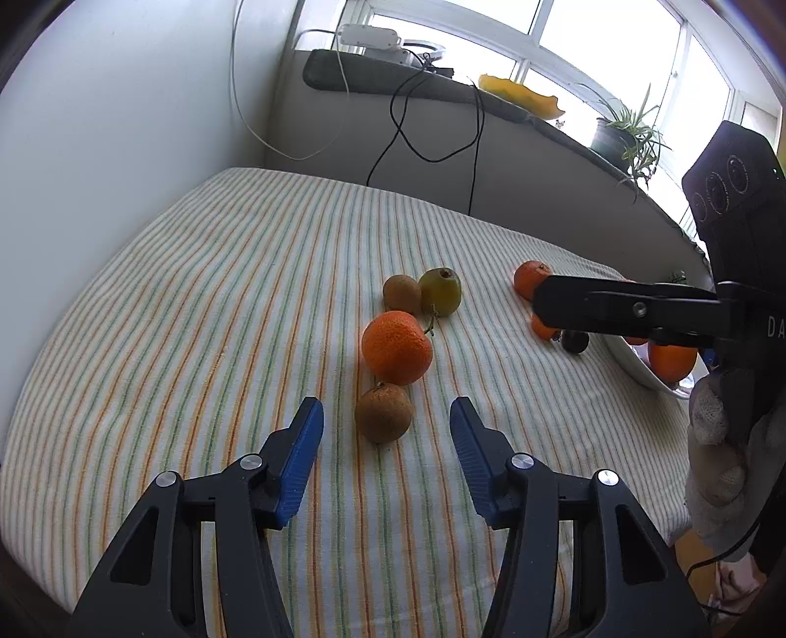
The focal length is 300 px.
In the real world, how wide is the green fruit near column 440, row 284? Answer in a sentence.
Answer: For the green fruit near column 440, row 284, the width is 2.8 cm.
depth check: the striped cloth near column 238, row 306 vs the plate near column 631, row 357, which is farther
Answer in a sentence.
Answer: Checking the striped cloth near column 238, row 306 against the plate near column 631, row 357, the farther from the camera turns out to be the plate.
